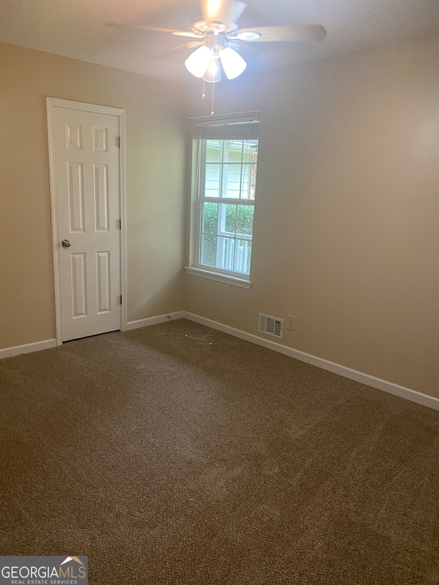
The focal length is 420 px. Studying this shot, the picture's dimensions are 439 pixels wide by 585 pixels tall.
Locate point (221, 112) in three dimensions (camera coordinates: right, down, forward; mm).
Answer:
(23, -1712, 3996)

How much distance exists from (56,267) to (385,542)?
3116mm

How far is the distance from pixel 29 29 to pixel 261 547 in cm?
332

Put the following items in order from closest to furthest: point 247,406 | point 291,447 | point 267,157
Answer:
1. point 291,447
2. point 247,406
3. point 267,157

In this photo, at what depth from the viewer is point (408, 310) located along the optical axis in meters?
3.02

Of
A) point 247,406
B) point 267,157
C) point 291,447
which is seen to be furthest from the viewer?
point 267,157

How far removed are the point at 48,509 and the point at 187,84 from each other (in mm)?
3829

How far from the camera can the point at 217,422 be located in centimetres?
270

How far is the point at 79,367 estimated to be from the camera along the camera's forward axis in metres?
3.42

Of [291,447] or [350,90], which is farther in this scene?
[350,90]

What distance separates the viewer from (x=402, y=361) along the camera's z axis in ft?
10.2

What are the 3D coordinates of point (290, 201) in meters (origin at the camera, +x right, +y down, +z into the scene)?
(0.61, -0.77, 3.60)

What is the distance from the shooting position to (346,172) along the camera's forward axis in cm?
321

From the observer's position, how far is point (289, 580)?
1624 millimetres

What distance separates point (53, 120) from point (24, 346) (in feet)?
6.22

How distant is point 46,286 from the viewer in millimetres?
3648

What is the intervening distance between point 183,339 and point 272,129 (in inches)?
82.2

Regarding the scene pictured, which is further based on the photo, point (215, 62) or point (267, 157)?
point (267, 157)

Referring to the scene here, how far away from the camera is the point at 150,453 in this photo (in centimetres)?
237

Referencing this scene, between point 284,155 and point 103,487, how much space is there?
2838 millimetres

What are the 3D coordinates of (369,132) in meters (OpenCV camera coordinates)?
(1.08, -1.16, 3.04)

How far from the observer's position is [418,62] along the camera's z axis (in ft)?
9.04

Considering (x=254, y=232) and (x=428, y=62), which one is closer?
(x=428, y=62)
